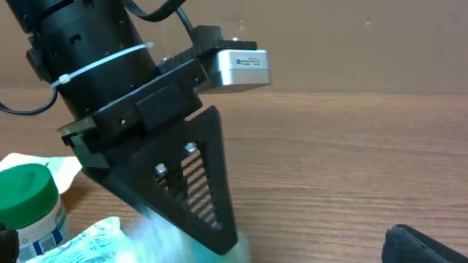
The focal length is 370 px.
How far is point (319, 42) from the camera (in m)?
0.578
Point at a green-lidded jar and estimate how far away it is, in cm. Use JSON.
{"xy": [16, 198], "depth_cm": 29.9}
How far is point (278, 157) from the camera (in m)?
0.458
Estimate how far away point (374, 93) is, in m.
0.584
